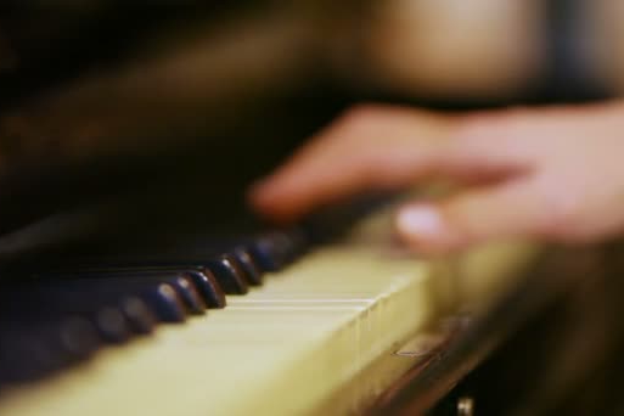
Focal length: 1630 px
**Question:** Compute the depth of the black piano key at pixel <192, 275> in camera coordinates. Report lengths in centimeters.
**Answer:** 56.5 cm.

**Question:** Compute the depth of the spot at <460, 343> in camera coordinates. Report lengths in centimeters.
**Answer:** 58.6 cm.

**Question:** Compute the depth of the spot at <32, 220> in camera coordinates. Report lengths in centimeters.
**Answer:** 61.1 cm.

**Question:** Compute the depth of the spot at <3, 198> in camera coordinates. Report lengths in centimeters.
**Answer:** 60.1 cm.

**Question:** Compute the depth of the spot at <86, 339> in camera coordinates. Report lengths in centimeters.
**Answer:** 50.3 cm.

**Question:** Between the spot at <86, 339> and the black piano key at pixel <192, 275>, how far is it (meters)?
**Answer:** 0.071 m.

